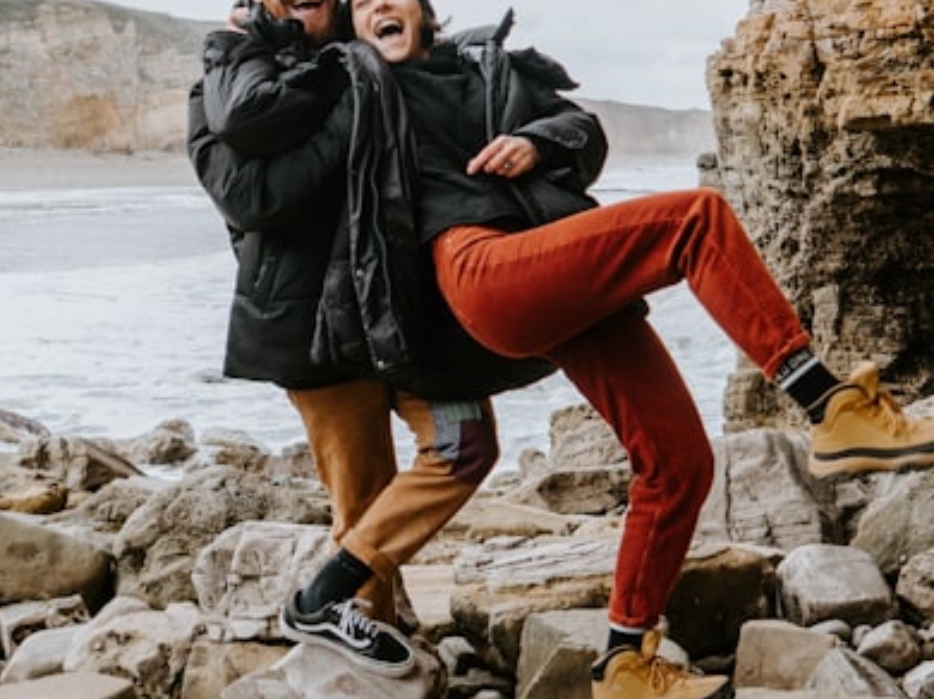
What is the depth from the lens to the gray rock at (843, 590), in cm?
418.0
